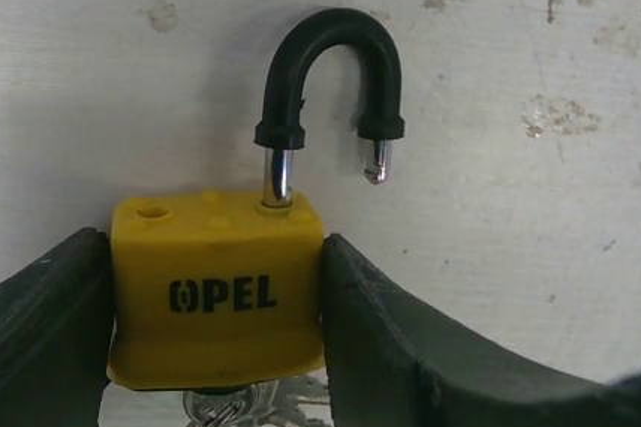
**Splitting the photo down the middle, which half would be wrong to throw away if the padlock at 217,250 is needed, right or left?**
Left

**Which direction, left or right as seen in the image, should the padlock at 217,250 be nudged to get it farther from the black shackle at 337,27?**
Left

